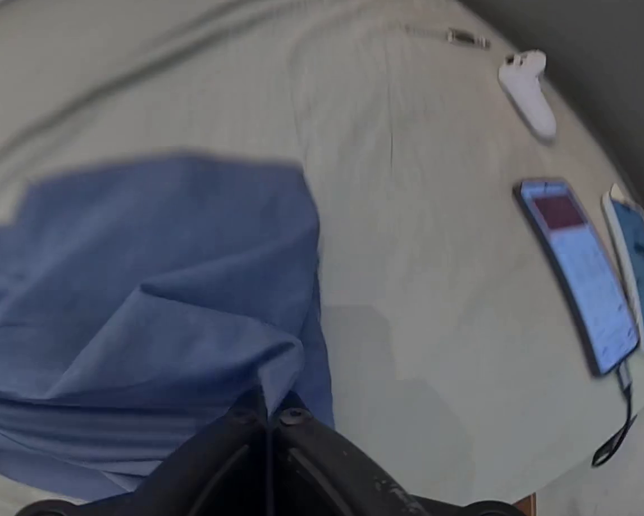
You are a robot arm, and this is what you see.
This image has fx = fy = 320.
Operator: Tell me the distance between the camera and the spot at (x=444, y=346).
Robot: Roughly 17.1 cm
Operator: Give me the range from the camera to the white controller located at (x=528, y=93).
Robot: Roughly 27.8 cm
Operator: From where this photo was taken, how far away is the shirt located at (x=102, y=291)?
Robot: Roughly 15.1 cm
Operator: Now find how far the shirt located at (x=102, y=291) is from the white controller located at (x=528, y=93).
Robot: Roughly 42.8 cm
